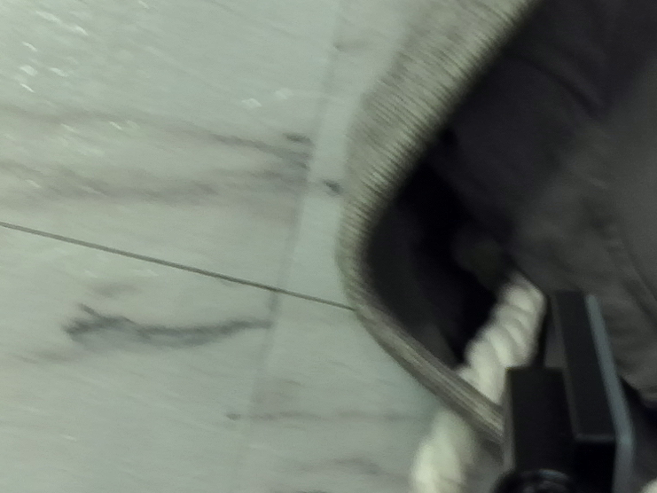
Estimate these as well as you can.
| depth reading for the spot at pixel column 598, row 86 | 30.7 centimetres |
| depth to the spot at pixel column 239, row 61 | 34.1 centimetres |
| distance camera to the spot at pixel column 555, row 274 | 30.1 centimetres |
